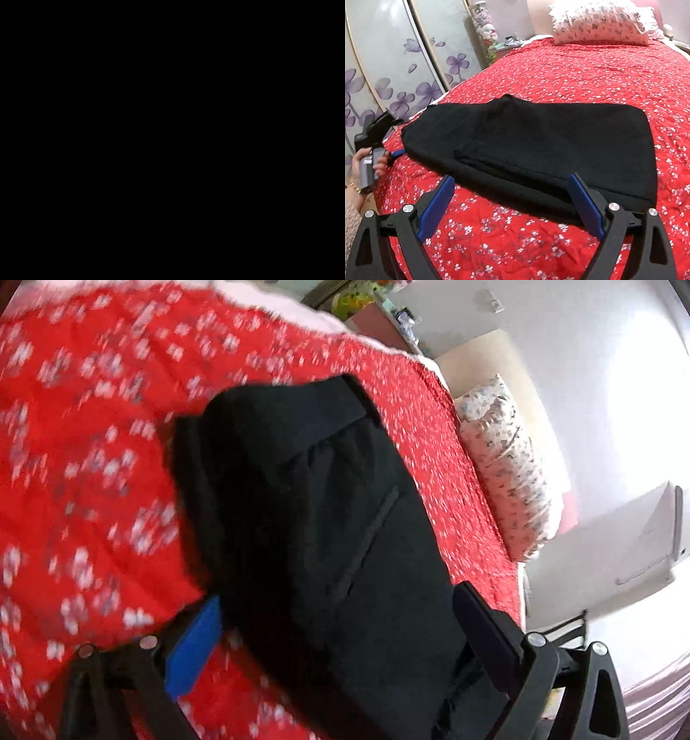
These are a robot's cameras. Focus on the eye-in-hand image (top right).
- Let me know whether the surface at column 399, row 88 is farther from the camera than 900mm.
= Yes.
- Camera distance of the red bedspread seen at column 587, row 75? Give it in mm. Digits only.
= 429
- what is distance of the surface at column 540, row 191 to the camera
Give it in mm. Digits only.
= 172
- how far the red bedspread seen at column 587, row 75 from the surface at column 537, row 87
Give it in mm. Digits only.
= 171
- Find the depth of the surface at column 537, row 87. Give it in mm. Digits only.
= 444
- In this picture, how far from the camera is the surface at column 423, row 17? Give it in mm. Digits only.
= 1067
